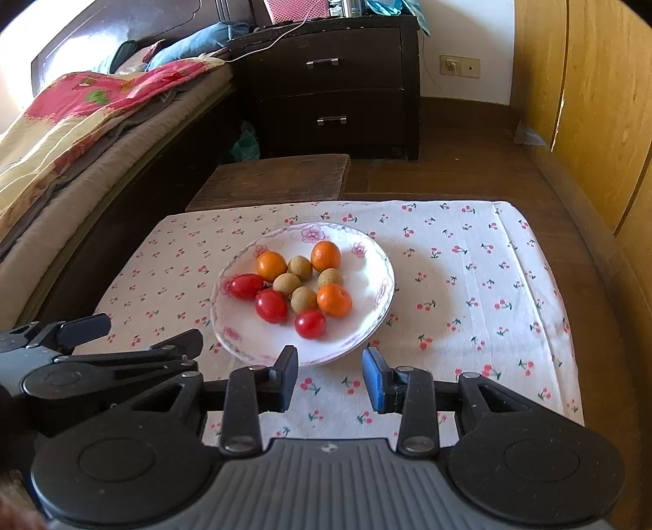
To get to the spot where the tomato near x=309, y=323 is, the small round orange citrus fruit near x=270, y=263 should go, by the camera's axes, 1.7 in to the right, 2.2 in down and 2.0 in back.
Measured along the camera's axes, the move that sends the white flowered plate near x=256, y=341 to where the small round orange citrus fruit near x=270, y=263 is comes to 0.3 in to the right, 3.0 in up and 1.5 in forward.
